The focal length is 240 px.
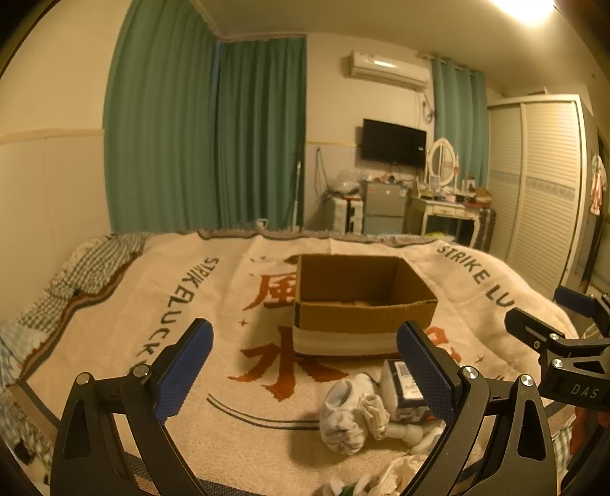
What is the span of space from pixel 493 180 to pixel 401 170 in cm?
123.7

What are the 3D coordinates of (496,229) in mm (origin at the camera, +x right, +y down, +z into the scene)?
(2179, -310, 1962)

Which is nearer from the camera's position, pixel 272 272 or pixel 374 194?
pixel 272 272

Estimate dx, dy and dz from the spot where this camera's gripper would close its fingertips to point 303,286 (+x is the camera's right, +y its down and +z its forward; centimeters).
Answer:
(0.3, 2.7, 35.2)

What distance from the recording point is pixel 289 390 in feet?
0.956

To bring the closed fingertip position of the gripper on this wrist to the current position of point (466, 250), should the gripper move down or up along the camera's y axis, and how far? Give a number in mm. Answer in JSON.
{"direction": "up", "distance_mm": 52}

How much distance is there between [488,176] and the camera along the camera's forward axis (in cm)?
205.0

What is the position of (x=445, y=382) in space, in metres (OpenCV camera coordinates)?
(0.050, 0.044, 0.062)

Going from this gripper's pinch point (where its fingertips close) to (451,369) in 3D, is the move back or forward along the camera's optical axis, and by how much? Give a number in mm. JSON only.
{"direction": "back", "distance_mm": 64}

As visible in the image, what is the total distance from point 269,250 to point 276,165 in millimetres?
1764

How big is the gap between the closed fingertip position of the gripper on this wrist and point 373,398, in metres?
0.154

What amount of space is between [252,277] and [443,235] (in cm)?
221.6

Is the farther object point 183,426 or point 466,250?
point 466,250

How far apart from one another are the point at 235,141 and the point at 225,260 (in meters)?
1.913

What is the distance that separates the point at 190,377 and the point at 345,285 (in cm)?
42.5

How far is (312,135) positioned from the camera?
2078 mm

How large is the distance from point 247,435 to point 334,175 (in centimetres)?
225.5

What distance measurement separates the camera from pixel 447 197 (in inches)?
76.98

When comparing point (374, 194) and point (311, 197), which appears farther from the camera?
point (311, 197)

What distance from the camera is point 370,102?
1.916 metres

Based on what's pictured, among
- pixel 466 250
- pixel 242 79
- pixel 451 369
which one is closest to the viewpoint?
pixel 451 369

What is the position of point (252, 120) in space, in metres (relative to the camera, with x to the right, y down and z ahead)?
(-0.500, -1.354, 2.022)

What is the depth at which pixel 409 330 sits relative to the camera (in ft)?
0.316

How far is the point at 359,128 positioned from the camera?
2.024 meters

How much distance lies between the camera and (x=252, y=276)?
0.562 m

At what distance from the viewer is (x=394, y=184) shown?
75.25 inches

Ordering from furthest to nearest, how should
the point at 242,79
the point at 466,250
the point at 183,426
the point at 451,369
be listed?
the point at 242,79, the point at 466,250, the point at 183,426, the point at 451,369
